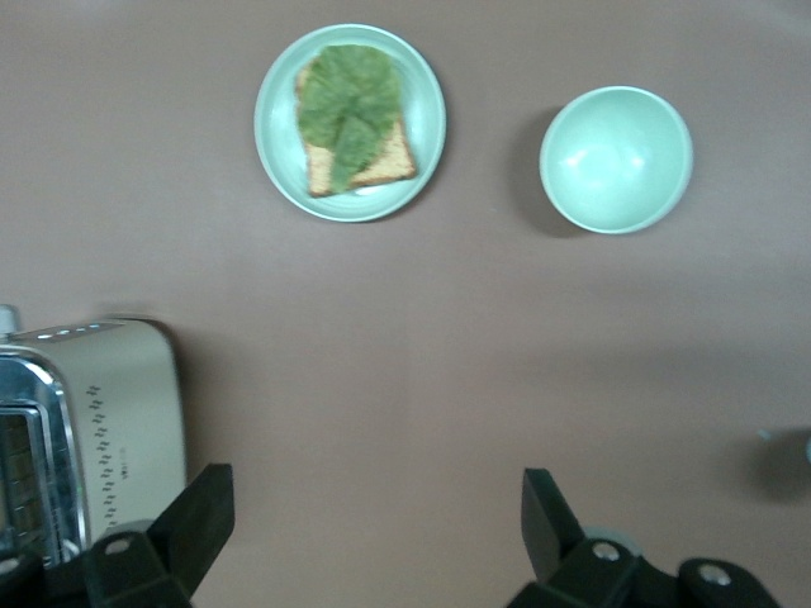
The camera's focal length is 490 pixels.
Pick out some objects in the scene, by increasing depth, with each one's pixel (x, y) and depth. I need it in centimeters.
1. silver toaster: [91, 436]; 43.8 cm
2. green lettuce leaf: [350, 95]; 49.9 cm
3. mint green bowl: [616, 160]; 50.0 cm
4. bread slice: [395, 161]; 50.9 cm
5. mint green plate: [280, 152]; 53.2 cm

